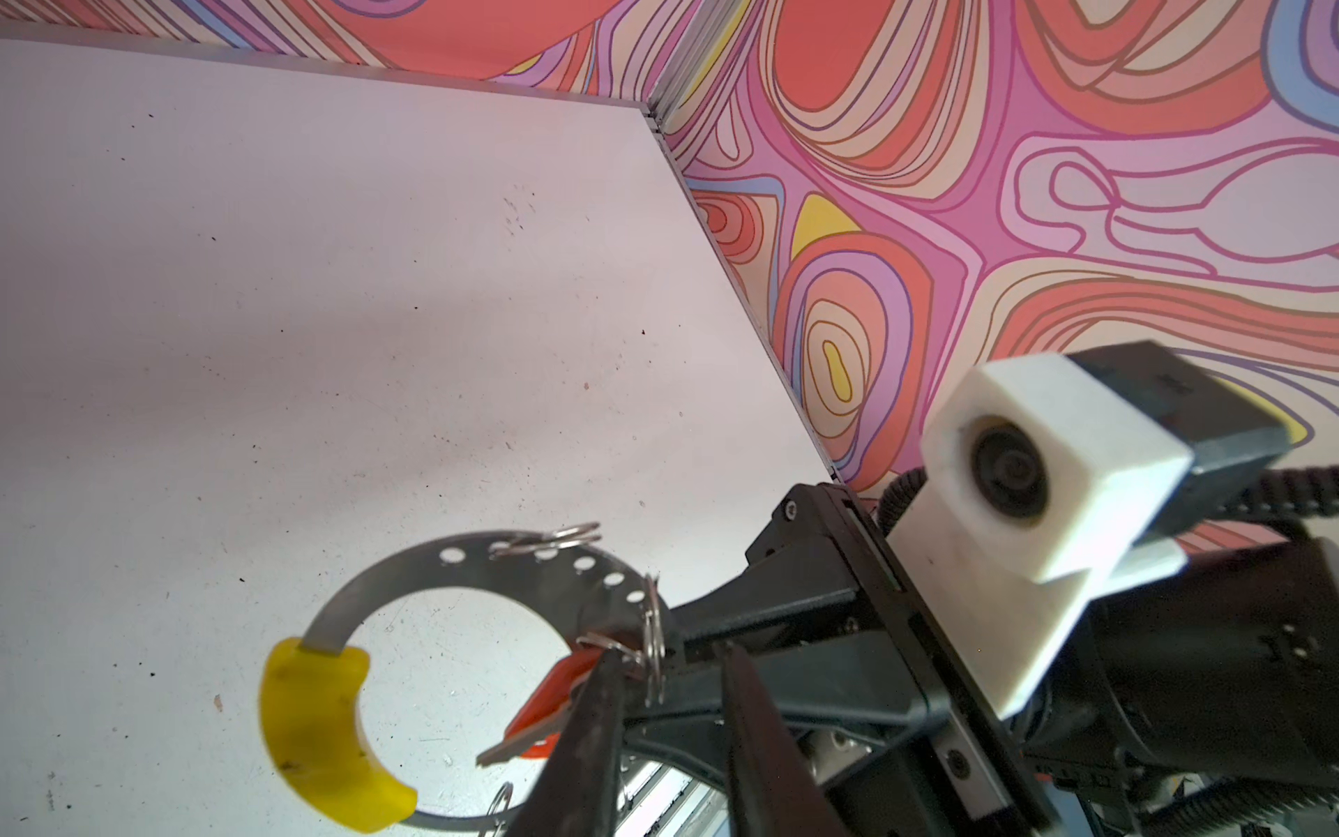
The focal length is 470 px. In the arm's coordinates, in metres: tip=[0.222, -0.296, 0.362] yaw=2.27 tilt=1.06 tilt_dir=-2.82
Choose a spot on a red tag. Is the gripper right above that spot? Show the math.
Red tag: pixel (552, 695)
Going straight down, the gripper lands at: (636, 681)
Gap right in the image: about -0.013 m
Gap up in the image: about -0.003 m
Image right, in the arm's axes = (cos(yaw), sin(yaw)) = (cos(2.27), sin(2.27)) = (-0.644, 0.765)
Image up, in the arm's axes = (-sin(yaw), cos(yaw)) = (-0.765, -0.644)
Move = gap right * image right + gap up * image up = -0.013 * (-0.644, 0.765) + (-0.003) * (-0.765, -0.644) = (0.011, -0.008) m
New position = tip + move = (0.222, -0.296) + (0.011, -0.008) = (0.233, -0.304) m
Distance to move = sqrt(0.011^2 + (-0.008)^2) = 0.014 m
Lined up (within 0.02 m)? 0.014 < 0.02, so yes
